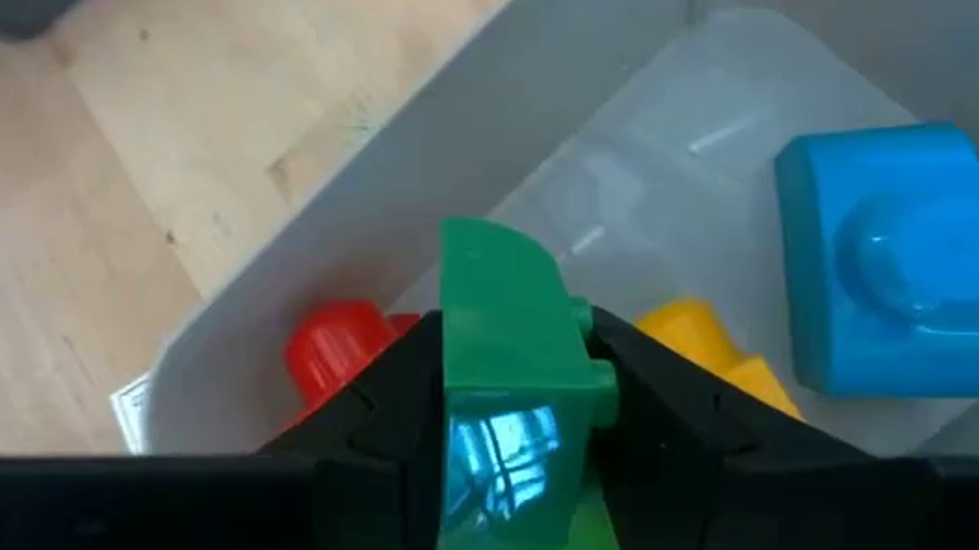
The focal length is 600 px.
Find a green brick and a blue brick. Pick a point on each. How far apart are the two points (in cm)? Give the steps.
Green brick: at (504, 378), depth: about 7.4 cm
Blue brick: at (890, 283), depth: about 11.7 cm
Gap in the image plane: about 8.1 cm
Depth gap = 11.7 - 7.4 = 4.3 cm
Total distance = sqrt(gap in the image plane^2 + depth gap^2) = sqrt(8.1^2 + 4.3^2) = 9.2 cm
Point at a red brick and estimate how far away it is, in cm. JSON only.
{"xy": [342, 348], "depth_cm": 13.5}
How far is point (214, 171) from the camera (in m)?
0.222
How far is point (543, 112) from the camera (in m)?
0.156
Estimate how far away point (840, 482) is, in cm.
4.1
